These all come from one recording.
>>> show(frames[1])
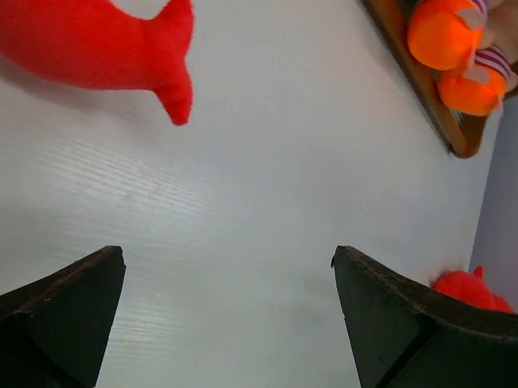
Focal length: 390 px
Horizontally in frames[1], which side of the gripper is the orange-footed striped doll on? right
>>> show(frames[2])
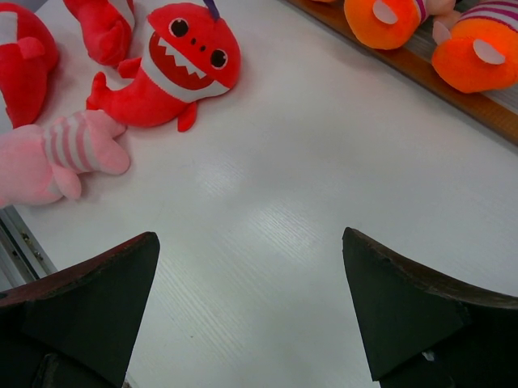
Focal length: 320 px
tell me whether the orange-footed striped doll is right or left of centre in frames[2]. right
